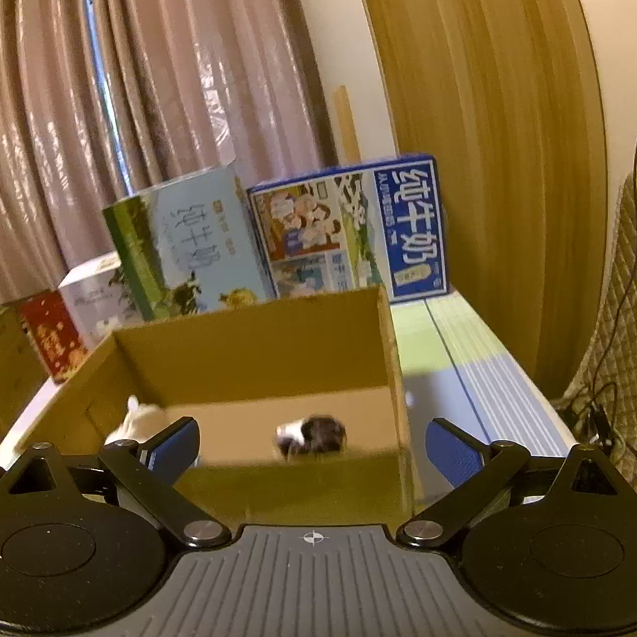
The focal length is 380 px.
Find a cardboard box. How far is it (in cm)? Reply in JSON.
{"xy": [345, 228], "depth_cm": 54.3}
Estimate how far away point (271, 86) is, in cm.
119.7
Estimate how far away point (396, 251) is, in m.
0.556
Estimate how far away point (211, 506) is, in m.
0.230
